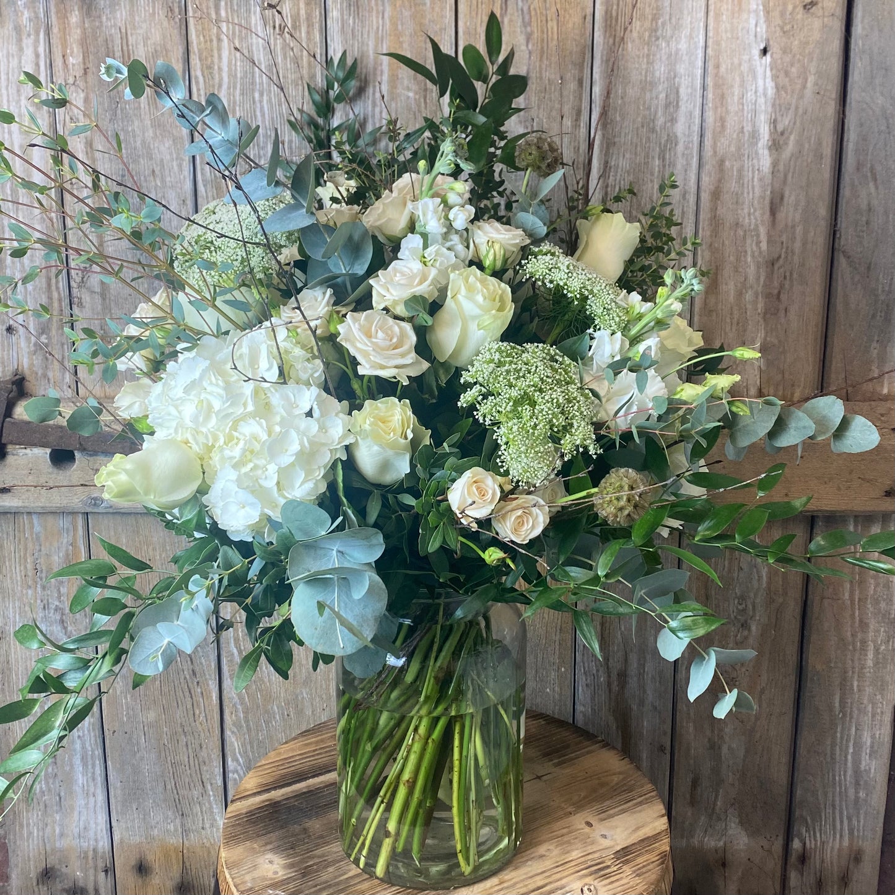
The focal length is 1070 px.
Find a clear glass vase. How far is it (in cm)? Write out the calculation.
Position in the image: (433, 747)
Edge pixels: (412, 887), (458, 605)
Size in pixels = √((458 - 412)² + (887 - 605)²) = 286 px
Actual size ≈ 24.7 cm
Distance from the camera = focal length · actual size / size in pixels = 1070 · 24.7 / 286 = 92.4 cm
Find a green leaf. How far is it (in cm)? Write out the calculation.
Position in the image: (85, 569)
Edge pixels: (46, 578), (114, 567)
Size in pixels = √((114 - 46)² + (578 - 567)²) = 69 px
Actual size ≈ 5.4 cm
Distance from the camera = focal length · actual size / size in pixels = 1070 · 5.4 / 69 = 83.7 cm
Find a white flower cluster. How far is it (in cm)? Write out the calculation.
Position in the image: (249, 423)
Edge pixels: (198, 345), (301, 498)
Size in pixels = √((301 - 198)² + (498 - 345)²) = 184 px
Actual size ≈ 13.7 cm
Distance from the camera = focal length · actual size / size in pixels = 1070 · 13.7 / 184 = 79.7 cm
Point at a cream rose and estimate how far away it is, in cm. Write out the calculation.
Position in the image: (152, 475)
Edge pixels: (96, 482), (201, 468)
Size in pixels = √((201 - 96)² + (482 - 468)²) = 106 px
Actual size ≈ 7.8 cm
Distance from the camera = focal length · actual size / size in pixels = 1070 · 7.8 / 106 = 78.7 cm
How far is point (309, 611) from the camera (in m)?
0.751
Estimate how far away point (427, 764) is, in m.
0.913
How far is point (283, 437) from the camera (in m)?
0.775
